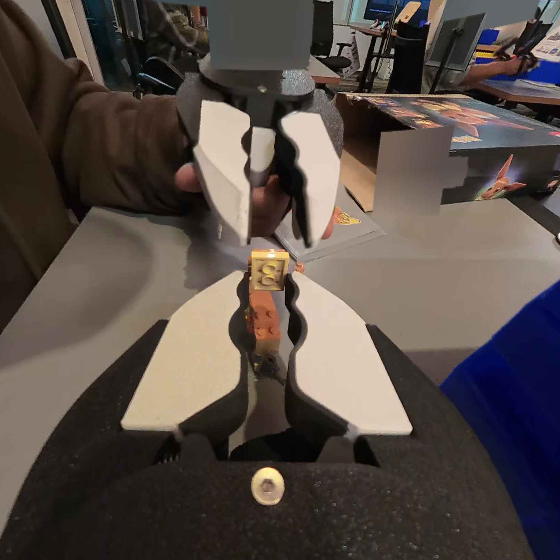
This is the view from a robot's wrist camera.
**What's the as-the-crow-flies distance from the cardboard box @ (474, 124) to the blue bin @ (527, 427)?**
approx. 456 mm

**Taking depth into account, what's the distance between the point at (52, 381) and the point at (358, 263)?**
approx. 269 mm

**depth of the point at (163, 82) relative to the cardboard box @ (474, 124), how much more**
approx. 77 mm

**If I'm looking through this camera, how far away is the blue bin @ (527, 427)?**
approx. 122 mm

